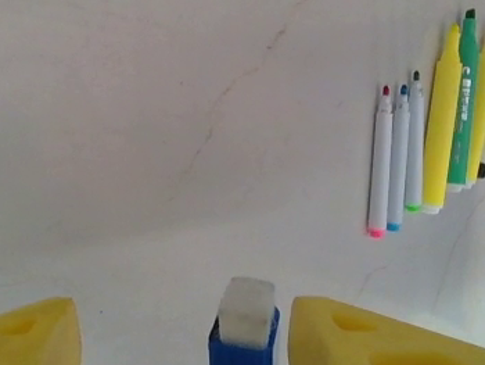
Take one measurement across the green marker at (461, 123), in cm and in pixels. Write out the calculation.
Real size ≈ 12.3 cm
Endpoints: (456, 191), (472, 10)
Size in the image = √((472 - 456)² + (191 - 10)²) = 182 px
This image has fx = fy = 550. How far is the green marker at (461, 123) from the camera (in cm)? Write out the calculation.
Depth = focal length · real size / size in the image = 550 · 12.3 / 182 = 37.2 cm
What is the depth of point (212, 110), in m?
0.229
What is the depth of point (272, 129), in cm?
25.5
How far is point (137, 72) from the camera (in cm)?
20.3
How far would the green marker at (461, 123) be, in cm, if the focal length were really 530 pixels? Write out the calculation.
Depth = focal length · real size / size in the image = 530 · 12.3 / 182 = 35.8 cm
